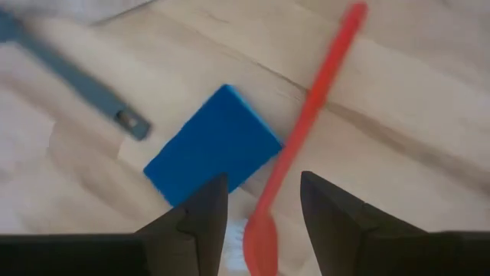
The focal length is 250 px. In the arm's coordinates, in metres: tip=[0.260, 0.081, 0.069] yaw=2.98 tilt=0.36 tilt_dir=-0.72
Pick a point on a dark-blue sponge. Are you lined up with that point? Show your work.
Dark-blue sponge: at (212, 146)
Spot straight below the gripper: (289, 149)
Error right in the picture ≈ -0.060 m
Error up in the picture ≈ -0.001 m
Picture right, in the arm's axes = (cos(yaw), sin(yaw)) = (cos(2.98), sin(2.98)) = (-0.987, 0.161)
Picture up, in the arm's axes = (-sin(yaw), cos(yaw)) = (-0.161, -0.987)
Move = error right × picture right + error up × picture up = -0.060 × (-0.987, 0.161) + (-0.001) × (-0.161, -0.987) = (0.059, -0.009) m
Target = tip + move = (0.260, 0.081) + (0.059, -0.009) = (0.319, 0.072) m
Length of the move = √(0.059² + (-0.009)²) = 0.060 m
Lined up (within 0.02 m)? 0.060 ≥ 0.02, so no
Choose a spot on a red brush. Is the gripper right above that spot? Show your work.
Red brush: at (311, 115)
Spot straight below the gripper: (289, 149)
Error right in the picture ≈ 0.013 m
Error up in the picture ≈ 0.024 m
Picture right, in the arm's axes = (cos(yaw), sin(yaw)) = (cos(2.98), sin(2.98)) = (-0.987, 0.161)
Picture up, in the arm's axes = (-sin(yaw), cos(yaw)) = (-0.161, -0.987)
Move = error right × picture right + error up × picture up = 0.013 × (-0.987, 0.161) + 0.024 × (-0.161, -0.987) = (-0.017, -0.022) m
Target = tip + move = (0.260, 0.081) + (-0.017, -0.022) = (0.243, 0.059) m
Length of the move = √((-0.017)² + (-0.022)²) = 0.028 m
Lined up (within 0.02 m)? 0.028 ≥ 0.02, so no
